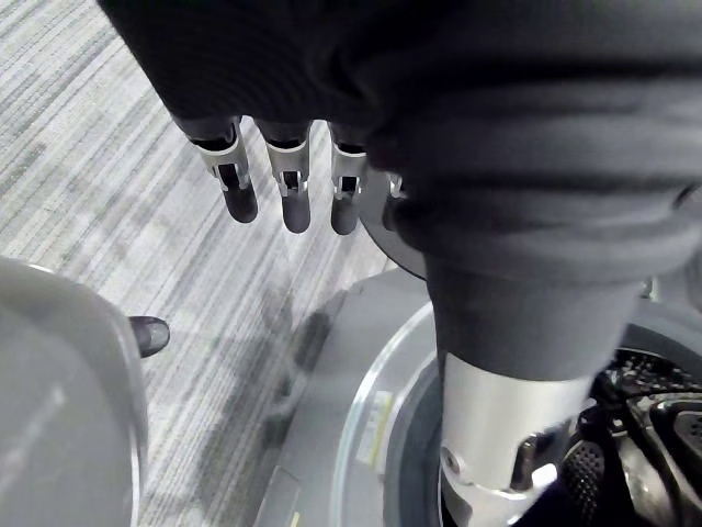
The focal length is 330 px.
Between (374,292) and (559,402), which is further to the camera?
(374,292)

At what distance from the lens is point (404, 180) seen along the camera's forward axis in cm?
6.1

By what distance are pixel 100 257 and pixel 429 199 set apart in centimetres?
59.0

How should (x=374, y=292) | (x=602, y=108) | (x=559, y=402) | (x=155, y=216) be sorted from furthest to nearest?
(x=374, y=292), (x=155, y=216), (x=559, y=402), (x=602, y=108)

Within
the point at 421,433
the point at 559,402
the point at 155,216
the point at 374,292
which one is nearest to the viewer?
the point at 559,402

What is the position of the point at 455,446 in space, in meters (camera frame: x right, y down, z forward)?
(0.026, 0.046, 0.089)

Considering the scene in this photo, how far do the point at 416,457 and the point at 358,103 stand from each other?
16.68 inches

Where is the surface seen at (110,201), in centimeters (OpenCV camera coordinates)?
(-38.3, -11.0, 51.4)

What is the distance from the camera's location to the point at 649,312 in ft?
0.99

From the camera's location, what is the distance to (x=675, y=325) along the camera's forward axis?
29.0 cm

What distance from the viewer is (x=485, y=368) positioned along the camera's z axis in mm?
72

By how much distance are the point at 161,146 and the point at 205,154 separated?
1.778 ft

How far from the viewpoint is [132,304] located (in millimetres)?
504

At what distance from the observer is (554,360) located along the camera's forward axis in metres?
0.06

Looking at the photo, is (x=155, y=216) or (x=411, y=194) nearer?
(x=411, y=194)

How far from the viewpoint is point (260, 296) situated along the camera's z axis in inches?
23.68

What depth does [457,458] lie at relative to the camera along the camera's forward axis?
3.52 inches

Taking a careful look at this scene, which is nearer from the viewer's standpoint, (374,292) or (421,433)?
(421,433)

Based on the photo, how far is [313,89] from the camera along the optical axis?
0.214 feet

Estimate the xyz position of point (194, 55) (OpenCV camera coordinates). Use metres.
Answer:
(-0.033, -0.043, 0.067)

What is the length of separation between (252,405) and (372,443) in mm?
221

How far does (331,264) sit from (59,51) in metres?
0.55

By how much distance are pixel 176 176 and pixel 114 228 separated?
12.9 cm
